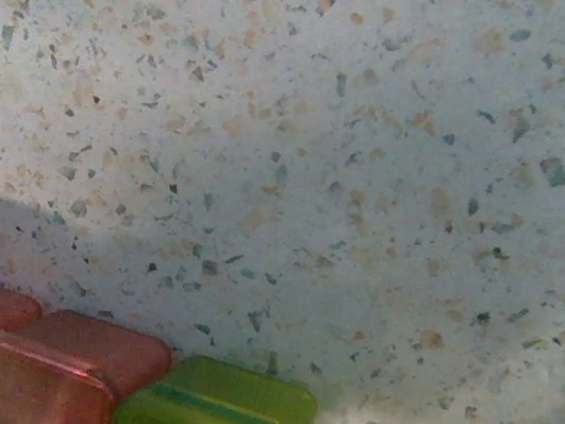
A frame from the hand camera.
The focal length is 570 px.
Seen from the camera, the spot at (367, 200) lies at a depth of 9.5 cm.
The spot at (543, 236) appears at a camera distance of 8.9 cm.
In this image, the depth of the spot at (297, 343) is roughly 10.0 cm.
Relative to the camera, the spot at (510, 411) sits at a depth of 9.1 cm.
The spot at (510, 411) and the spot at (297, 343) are 3.7 cm apart.
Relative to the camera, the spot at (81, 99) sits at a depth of 10.8 cm.
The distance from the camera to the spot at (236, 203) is 10.1 cm.
